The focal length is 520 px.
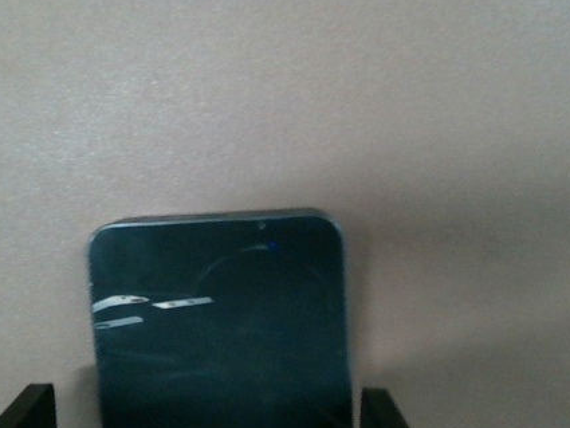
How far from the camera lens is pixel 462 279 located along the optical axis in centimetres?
15.8

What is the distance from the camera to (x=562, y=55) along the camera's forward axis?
0.154 metres

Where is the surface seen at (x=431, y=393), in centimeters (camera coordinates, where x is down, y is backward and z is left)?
(5.4, -16.0, -4.4)

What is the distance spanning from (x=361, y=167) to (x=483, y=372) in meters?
0.072

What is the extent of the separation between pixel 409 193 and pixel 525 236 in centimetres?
3.6

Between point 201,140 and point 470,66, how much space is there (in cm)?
8.2

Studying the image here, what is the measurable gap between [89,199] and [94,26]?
5.3 centimetres

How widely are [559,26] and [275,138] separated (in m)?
0.087

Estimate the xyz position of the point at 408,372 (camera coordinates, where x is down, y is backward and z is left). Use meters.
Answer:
(0.048, -0.160, -0.037)

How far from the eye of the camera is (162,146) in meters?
0.157

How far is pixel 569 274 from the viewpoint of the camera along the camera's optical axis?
15.8 centimetres

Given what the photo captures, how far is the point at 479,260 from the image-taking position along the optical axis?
0.158 metres

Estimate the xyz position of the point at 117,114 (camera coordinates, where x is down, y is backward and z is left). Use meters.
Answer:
(-0.031, -0.156, 0.052)

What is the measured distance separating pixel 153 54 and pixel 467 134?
0.097 m

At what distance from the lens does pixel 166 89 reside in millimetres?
156

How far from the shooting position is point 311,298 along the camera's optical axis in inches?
5.66

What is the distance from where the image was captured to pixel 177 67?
0.155m

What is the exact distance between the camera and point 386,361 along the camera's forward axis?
160 mm
